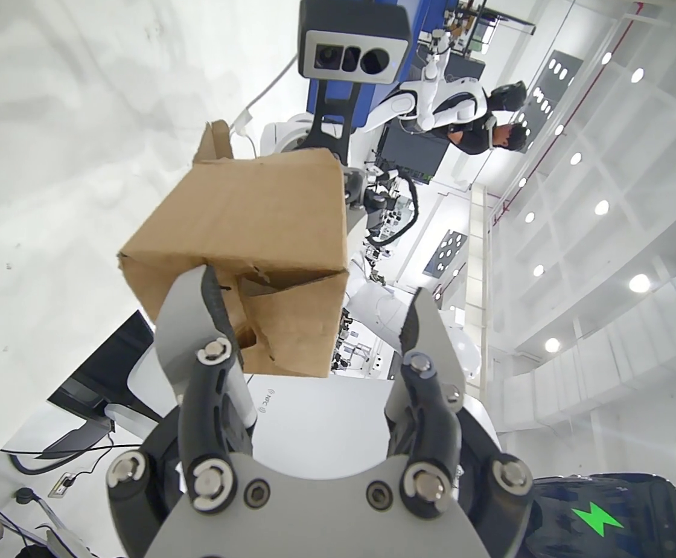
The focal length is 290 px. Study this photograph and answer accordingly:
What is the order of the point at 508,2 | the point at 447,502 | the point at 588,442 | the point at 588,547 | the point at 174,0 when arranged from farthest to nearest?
the point at 508,2
the point at 588,442
the point at 588,547
the point at 174,0
the point at 447,502

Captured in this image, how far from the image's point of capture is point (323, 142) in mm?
257

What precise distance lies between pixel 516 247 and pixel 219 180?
289.64 inches

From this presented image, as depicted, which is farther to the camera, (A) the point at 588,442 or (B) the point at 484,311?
(B) the point at 484,311

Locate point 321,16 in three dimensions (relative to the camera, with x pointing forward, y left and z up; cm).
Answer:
(16.2, 0.9, 14.8)

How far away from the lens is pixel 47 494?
1.056m

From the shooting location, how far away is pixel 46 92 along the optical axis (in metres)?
0.186

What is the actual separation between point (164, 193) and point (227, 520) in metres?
0.380

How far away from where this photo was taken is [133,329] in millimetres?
804

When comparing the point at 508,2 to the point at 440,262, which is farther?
the point at 440,262

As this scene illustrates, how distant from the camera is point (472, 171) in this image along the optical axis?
7205 millimetres

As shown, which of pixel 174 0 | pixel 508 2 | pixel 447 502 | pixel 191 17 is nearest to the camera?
pixel 447 502

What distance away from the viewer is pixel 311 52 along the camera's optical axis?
0.171 m

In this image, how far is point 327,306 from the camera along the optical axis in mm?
114

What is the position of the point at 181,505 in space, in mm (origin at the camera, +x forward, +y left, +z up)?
(52, 32, -46)

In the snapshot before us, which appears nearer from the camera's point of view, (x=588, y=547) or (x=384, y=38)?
(x=384, y=38)

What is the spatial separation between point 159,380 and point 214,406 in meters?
0.470

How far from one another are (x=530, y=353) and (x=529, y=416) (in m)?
1.234

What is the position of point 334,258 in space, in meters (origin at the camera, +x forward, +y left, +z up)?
(0.106, 0.001, 0.007)

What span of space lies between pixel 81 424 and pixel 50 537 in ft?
1.036

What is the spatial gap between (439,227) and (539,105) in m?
3.085

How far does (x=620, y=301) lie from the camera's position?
4202 millimetres

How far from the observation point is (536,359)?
556.0cm
